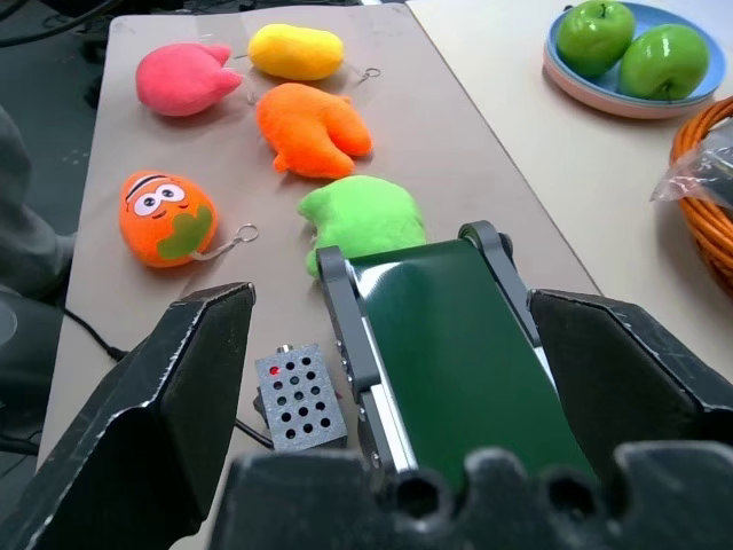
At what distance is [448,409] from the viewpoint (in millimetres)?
218

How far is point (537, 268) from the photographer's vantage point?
0.349m

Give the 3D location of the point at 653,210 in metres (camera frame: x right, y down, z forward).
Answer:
(0.253, -0.054, 0.385)

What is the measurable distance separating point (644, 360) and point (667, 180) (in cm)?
32.1

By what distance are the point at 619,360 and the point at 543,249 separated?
1.016 feet

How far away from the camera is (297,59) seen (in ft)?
1.456

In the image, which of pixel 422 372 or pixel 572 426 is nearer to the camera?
pixel 572 426

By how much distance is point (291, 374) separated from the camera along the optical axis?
0.262 meters

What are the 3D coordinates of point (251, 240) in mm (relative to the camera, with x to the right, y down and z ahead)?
(-86, -26, 357)

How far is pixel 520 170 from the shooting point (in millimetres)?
412

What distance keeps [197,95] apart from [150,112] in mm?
70

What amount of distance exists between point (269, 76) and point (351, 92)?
87mm

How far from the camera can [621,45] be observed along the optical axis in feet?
1.451

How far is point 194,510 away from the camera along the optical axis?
0.066 metres

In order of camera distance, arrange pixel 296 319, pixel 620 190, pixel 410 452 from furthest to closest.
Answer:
pixel 620 190 > pixel 296 319 > pixel 410 452

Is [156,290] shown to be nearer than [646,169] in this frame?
Yes

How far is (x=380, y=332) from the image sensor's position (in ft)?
0.793

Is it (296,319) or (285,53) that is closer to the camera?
(296,319)

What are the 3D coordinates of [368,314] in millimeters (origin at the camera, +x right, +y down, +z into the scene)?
(4, 23, 248)

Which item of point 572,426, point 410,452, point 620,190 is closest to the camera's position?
point 572,426

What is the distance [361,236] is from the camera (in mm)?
311

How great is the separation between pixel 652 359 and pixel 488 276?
207mm

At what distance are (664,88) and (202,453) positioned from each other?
0.517 metres
